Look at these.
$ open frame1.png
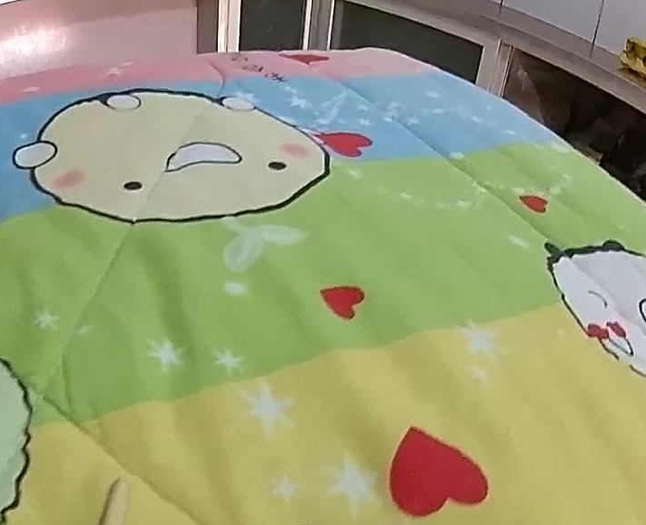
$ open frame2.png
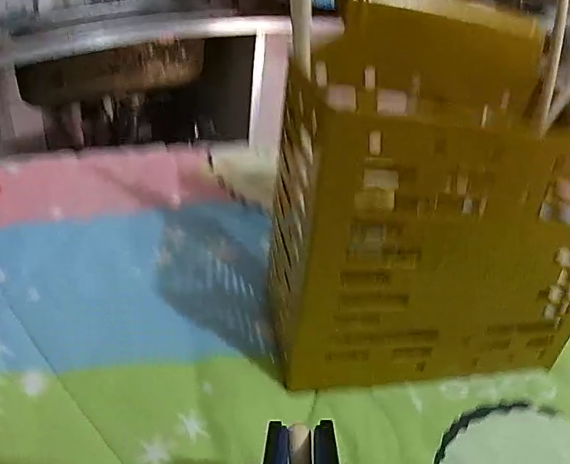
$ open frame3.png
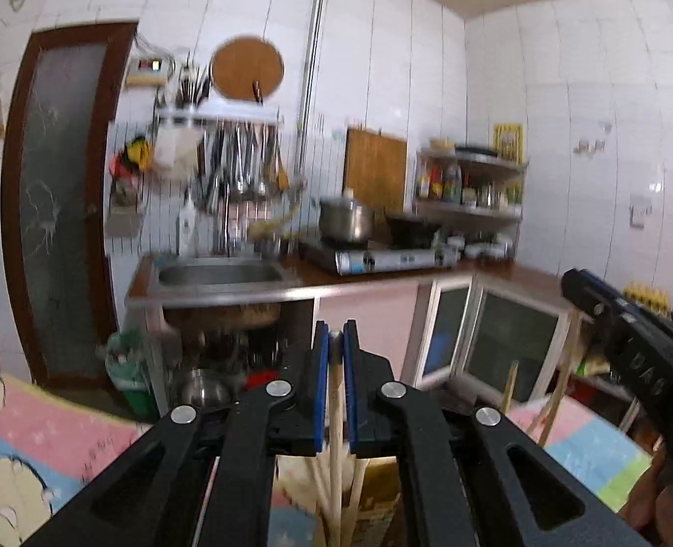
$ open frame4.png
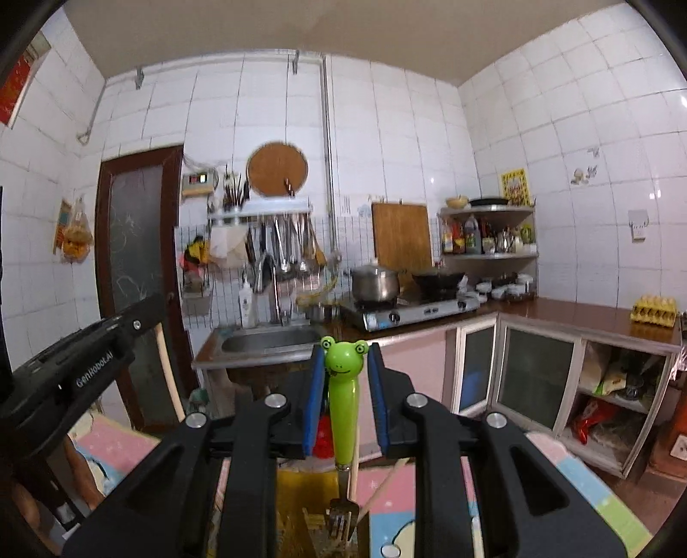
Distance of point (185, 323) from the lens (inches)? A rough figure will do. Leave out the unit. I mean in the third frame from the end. 9
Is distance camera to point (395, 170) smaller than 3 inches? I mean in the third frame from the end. No
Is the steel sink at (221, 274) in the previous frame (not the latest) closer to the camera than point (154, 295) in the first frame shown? No
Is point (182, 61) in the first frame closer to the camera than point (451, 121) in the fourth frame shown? Yes
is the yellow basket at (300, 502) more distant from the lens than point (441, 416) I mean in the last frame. Yes
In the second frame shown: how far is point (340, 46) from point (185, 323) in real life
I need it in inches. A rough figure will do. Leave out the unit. 6
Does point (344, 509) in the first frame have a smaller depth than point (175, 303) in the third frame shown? Yes
